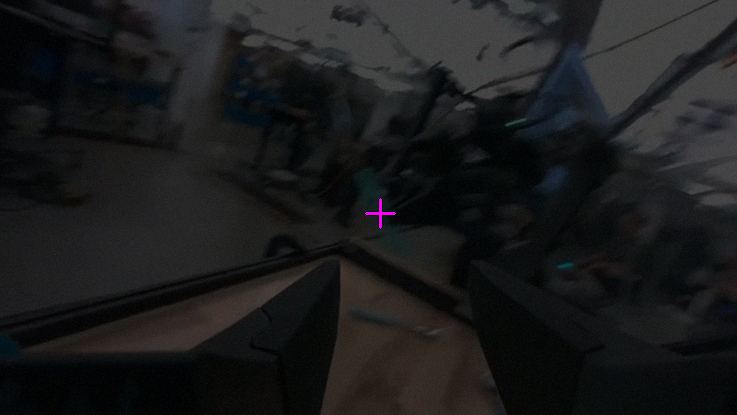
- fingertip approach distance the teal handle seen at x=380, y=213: 11.6 in
